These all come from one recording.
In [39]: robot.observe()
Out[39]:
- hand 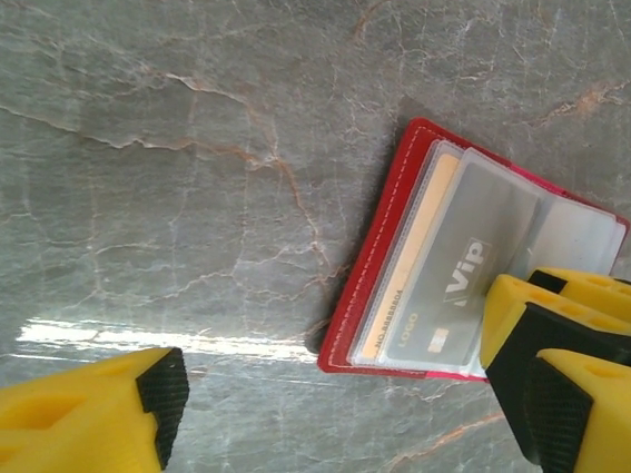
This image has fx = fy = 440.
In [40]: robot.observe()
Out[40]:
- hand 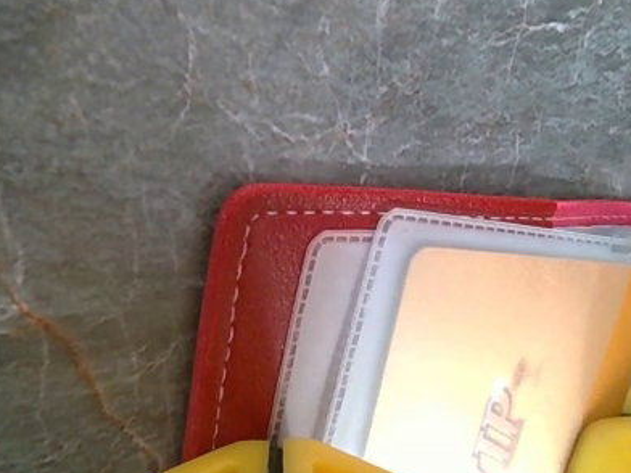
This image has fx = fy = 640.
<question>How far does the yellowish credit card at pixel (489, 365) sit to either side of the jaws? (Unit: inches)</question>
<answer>right: 1.4 inches</answer>
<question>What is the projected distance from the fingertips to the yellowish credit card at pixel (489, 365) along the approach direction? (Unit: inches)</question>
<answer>0.6 inches</answer>
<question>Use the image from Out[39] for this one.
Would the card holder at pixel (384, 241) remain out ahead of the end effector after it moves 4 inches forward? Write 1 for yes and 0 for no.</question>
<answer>0</answer>
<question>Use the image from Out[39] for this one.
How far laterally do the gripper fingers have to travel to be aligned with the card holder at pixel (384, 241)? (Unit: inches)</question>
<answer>right: 0.4 inches</answer>
